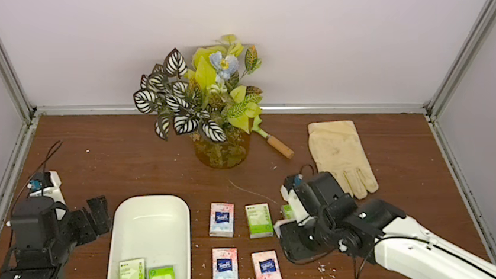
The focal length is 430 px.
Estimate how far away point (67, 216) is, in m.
0.739
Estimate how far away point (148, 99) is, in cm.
93.0
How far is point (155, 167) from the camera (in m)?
1.105
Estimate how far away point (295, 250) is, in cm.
74.6
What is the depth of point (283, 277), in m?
0.903
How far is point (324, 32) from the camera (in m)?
1.078
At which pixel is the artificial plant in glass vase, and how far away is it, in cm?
(208, 98), 94.5 cm
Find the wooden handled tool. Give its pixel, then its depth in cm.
(280, 148), 112.8 cm
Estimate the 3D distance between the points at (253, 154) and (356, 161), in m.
0.267
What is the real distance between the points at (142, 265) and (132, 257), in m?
0.038
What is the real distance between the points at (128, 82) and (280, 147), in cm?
43.6
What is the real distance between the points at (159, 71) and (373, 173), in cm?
59.2
